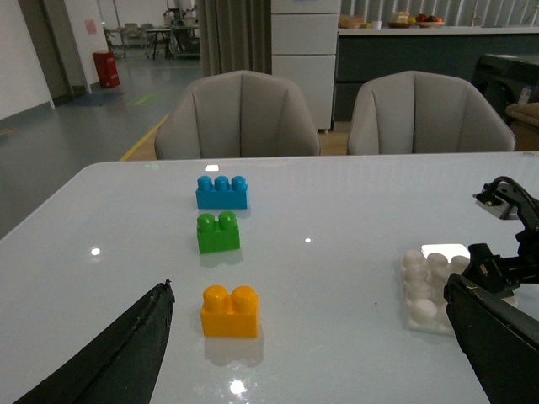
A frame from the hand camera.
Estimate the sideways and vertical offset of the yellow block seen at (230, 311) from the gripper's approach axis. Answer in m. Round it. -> Left: 0.05 meters / down: 0.21 meters.
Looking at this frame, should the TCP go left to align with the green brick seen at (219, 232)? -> Yes.
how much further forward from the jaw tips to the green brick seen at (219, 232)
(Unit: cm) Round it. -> 35 centimeters.
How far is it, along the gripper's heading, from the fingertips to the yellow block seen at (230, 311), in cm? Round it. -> 18 centimeters.
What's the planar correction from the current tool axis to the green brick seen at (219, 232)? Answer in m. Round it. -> Left: 0.08 meters / down: 0.22 meters.
